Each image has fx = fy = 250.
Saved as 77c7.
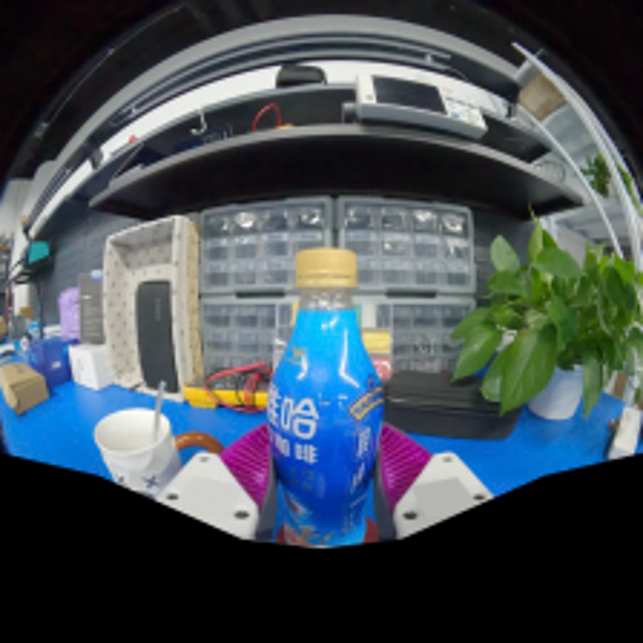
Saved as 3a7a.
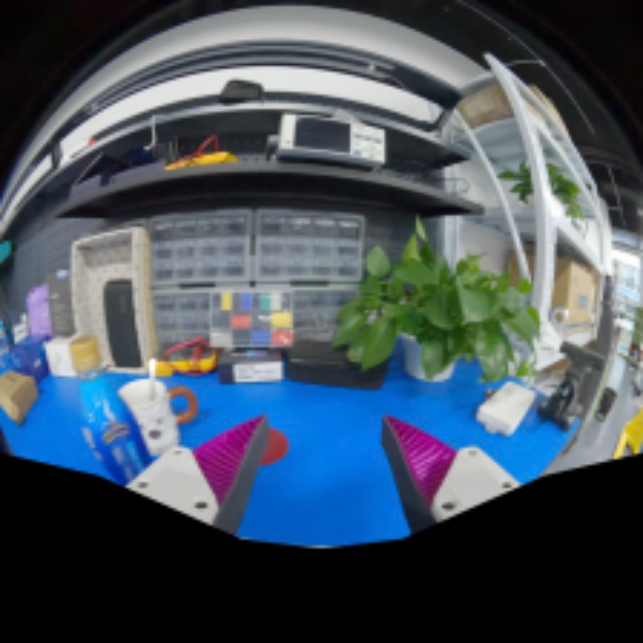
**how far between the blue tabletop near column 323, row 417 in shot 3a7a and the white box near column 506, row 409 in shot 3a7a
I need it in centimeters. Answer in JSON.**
{"value_cm": 35.4}

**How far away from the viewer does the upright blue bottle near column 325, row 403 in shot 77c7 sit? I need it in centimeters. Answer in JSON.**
{"value_cm": 9.0}

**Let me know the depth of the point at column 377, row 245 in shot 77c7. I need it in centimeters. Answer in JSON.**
{"value_cm": 44.3}

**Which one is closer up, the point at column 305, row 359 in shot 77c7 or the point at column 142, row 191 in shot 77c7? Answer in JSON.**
{"value": "point at column 305, row 359 in shot 77c7"}

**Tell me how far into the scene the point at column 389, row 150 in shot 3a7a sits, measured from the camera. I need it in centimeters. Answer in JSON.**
{"value_cm": 68.8}

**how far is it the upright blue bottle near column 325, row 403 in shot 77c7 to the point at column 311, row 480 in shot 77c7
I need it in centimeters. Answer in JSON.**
{"value_cm": 4.1}

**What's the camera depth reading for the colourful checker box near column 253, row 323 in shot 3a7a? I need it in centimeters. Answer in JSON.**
{"value_cm": 56.4}

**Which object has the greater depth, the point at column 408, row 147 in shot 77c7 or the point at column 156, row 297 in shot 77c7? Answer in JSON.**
{"value": "point at column 156, row 297 in shot 77c7"}

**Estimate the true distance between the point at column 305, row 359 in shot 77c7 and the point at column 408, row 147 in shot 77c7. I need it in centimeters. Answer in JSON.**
{"value_cm": 38.8}

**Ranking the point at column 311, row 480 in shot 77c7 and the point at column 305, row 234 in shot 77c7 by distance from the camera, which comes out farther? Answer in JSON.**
{"value": "point at column 305, row 234 in shot 77c7"}

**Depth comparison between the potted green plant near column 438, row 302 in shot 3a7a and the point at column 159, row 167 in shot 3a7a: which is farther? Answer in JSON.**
{"value": "point at column 159, row 167 in shot 3a7a"}

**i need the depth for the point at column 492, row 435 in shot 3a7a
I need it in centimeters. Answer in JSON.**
{"value_cm": 34.1}

